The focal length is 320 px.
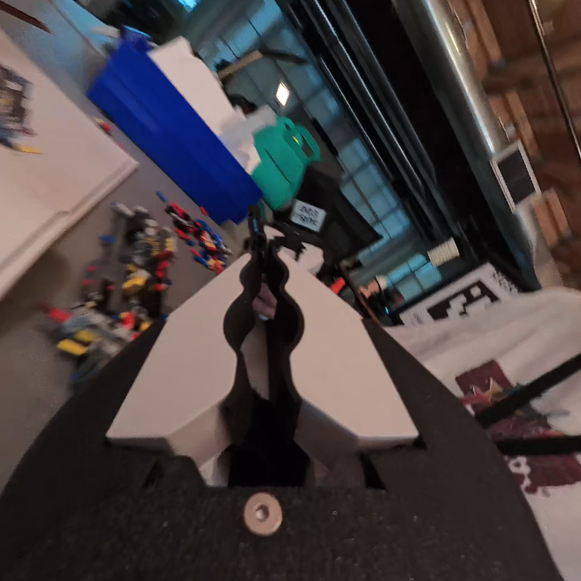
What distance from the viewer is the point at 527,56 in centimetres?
339.5

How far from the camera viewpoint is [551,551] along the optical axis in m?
0.246

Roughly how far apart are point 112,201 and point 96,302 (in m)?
0.183

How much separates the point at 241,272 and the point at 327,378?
0.184 ft

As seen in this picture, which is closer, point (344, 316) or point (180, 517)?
point (180, 517)

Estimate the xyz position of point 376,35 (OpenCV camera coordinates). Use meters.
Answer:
(1.147, -3.486, 4.471)

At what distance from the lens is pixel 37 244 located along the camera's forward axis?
0.496 feet

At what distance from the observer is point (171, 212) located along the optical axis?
417 mm

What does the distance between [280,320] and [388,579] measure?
0.072m

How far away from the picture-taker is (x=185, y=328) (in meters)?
0.091

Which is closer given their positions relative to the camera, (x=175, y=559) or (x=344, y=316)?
(x=175, y=559)

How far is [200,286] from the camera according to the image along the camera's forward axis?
365mm

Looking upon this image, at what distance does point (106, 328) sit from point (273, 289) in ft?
0.349

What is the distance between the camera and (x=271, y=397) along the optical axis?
336 millimetres

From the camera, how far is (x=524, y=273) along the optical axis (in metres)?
4.531

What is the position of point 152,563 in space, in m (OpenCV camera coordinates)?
(-0.020, 0.038, 0.043)

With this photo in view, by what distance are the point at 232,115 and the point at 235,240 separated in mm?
221

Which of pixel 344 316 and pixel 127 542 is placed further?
pixel 344 316

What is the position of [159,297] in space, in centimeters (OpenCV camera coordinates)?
(-9.2, 0.5, 21.7)

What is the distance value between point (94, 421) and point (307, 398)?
4.6 cm

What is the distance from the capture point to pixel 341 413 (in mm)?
70
